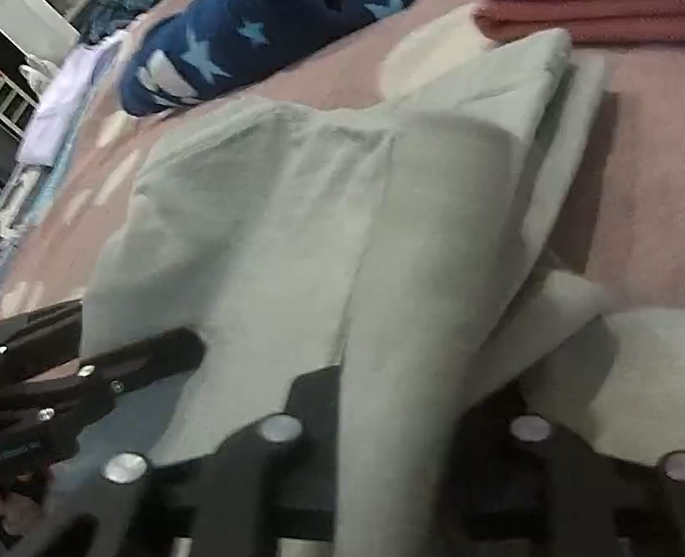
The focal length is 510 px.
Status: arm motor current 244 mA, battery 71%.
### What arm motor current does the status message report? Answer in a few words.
244 mA

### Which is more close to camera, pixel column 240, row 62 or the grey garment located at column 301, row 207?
Going with the grey garment located at column 301, row 207.

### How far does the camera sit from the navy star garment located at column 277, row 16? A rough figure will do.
The depth is 32 centimetres.

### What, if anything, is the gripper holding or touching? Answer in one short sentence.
It is touching a pale, greyish piece of cloth.

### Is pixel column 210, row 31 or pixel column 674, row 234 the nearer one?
That would be pixel column 674, row 234.

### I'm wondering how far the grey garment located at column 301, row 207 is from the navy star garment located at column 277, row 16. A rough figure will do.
It comes to 20 centimetres.

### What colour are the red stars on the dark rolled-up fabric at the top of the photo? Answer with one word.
Blue

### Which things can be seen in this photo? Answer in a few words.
Pale garment, star-patterned fabric, folded reddish cloth, pink patterned blanket, black gripper parts

